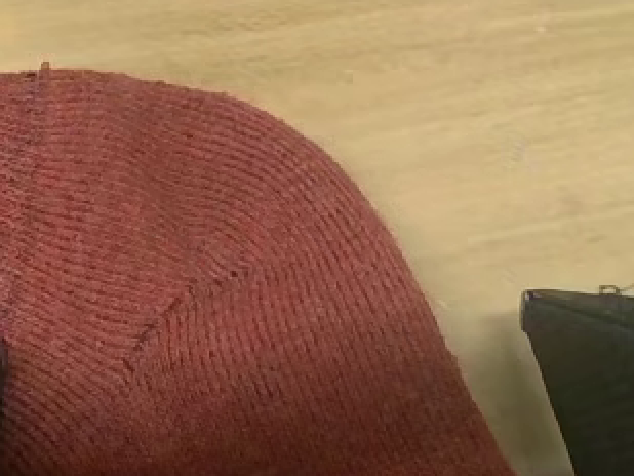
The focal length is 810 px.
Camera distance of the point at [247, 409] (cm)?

10.1 cm

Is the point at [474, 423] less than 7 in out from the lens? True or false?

true

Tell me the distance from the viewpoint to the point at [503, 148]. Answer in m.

0.140 m

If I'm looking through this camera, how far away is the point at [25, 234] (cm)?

10.9 cm

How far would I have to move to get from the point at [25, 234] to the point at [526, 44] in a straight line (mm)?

95 mm

